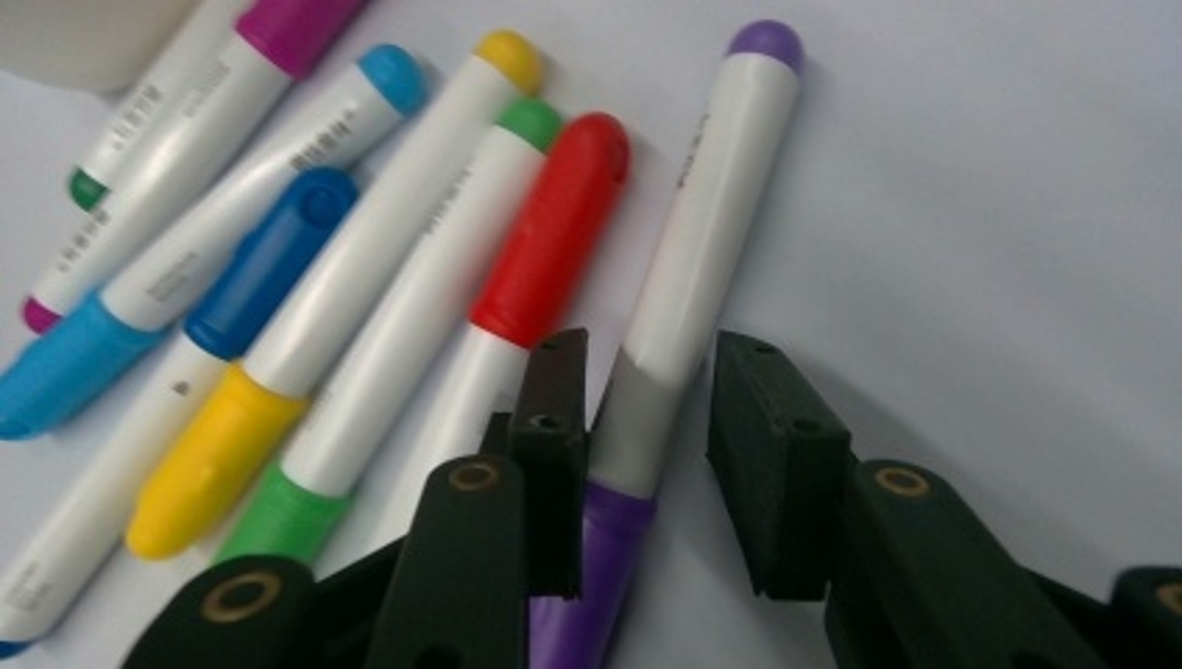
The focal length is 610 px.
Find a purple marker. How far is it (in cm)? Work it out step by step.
Location: (754, 96)
Opposite edges: (627, 334), (701, 359)
Size in pixels = √((701 − 627)² + (359 − 334)²) = 78 px
True size ≈ 1.4 cm
Depth = focal length × true size ÷ size in pixels = 610 × 1.4 ÷ 78 = 10.9 cm
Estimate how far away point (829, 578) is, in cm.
7.3
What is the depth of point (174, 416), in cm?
13.6
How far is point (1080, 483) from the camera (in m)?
0.098
